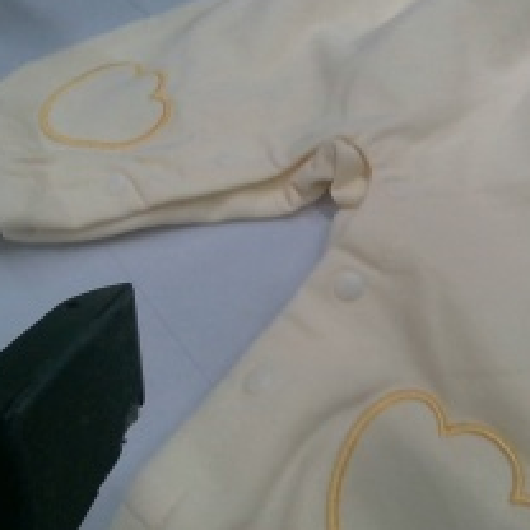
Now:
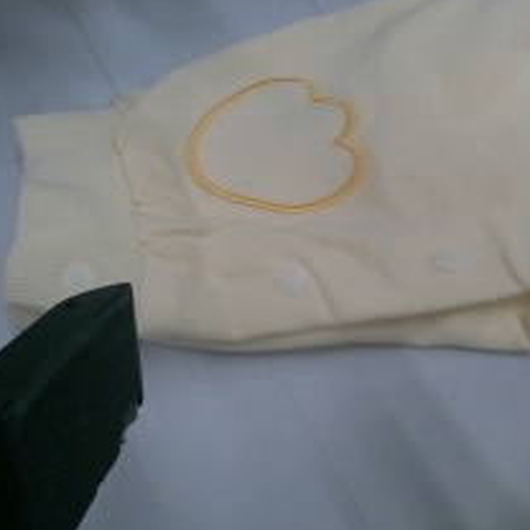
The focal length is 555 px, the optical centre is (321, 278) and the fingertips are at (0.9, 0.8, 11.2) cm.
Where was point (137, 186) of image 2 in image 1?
out of view
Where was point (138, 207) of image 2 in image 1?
out of view
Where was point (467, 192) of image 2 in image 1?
[246, 117]
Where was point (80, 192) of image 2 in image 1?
out of view
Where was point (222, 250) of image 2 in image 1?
[63, 171]
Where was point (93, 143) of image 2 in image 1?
out of view
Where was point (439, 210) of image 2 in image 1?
[224, 130]
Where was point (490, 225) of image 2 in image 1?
[260, 135]
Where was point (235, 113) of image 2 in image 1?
[77, 88]
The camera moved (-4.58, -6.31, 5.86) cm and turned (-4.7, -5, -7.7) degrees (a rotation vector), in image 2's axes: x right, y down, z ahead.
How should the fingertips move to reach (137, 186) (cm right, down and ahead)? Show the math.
In image 1: out of view, so can't triangulate
Estimated depth ≈ 16.7 cm
Right of the camera = (x - centre x) × depth / focal length = (137 - 321) × 16.7 / 555 = -5.5 cm
Down from the camera = (y - centre y) × depth / focal length = (186 - 278) × 16.7 / 555 = -2.8 cm
Offset = (right, down, depth) - fingertips = (-5.5, -2.8, 16.7) - (0.9, 0.8, 11.2) = (-6.4, -3.6, 5.5) cm
If I closed now, would that point be between the fingertips? no
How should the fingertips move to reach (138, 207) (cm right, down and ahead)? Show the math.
In image 1: out of view, so can't triangulate
Estimated depth ≈ 16.2 cm
Right of the camera = (x - centre x) × depth / focal length = (138 - 321) × 16.2 / 555 = -5.3 cm
Down from the camera = (y - centre y) × depth / focal length = (207 - 278) × 16.2 / 555 = -2.1 cm
Offset = (right, down, depth) - fingertips = (-5.3, -2.1, 16.2) - (0.9, 0.8, 11.2) = (-6.2, -2.9, 5.0) cm
If I closed now, would that point be between the fingertips? no
